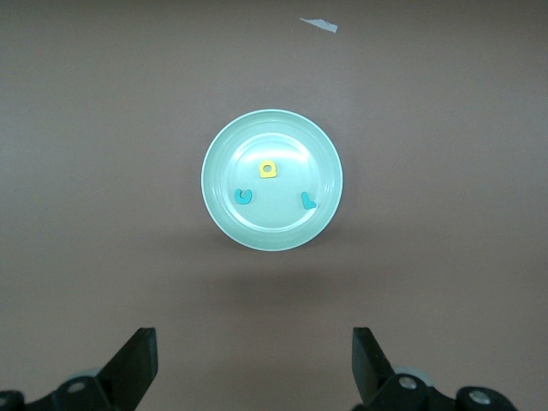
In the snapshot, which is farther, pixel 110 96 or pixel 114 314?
pixel 114 314

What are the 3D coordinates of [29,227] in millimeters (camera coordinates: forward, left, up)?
(502, 377, -28)

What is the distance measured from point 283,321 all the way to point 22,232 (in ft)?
1.385

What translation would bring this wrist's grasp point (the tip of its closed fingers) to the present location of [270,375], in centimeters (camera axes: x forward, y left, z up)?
(35.3, 0.0, -19.8)

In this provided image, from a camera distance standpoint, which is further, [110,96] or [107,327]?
[107,327]

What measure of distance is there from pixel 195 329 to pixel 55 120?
0.377m

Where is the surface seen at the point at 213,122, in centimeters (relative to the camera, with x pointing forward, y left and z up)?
(48.2, 9.2, 12.6)

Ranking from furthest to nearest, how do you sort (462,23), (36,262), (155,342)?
(36,262) → (462,23) → (155,342)

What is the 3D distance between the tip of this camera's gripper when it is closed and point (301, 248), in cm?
33.7

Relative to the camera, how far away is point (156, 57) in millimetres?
474

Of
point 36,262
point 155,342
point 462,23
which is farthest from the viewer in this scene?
point 36,262

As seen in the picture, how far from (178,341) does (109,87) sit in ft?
1.296

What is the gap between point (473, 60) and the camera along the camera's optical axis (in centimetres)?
46.6

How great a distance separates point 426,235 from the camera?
49.2 centimetres

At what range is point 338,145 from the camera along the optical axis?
0.482 meters

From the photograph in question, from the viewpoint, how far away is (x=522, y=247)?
19.35 inches

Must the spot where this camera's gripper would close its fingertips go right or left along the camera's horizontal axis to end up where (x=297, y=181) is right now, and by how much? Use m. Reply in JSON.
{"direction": "right", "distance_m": 0.041}

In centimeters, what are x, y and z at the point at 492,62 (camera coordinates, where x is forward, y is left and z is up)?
(46.6, -30.6, 20.9)

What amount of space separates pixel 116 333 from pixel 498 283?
1.947 feet

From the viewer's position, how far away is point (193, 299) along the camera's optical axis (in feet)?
1.666

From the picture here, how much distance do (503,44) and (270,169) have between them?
374 mm

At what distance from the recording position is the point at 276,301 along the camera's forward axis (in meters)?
0.506

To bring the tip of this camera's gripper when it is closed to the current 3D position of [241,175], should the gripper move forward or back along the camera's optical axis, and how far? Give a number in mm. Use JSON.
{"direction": "forward", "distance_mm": 319}

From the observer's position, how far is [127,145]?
1.599ft

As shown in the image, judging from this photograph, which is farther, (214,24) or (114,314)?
(114,314)

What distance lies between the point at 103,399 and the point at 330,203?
405mm

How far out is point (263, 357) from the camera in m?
0.515
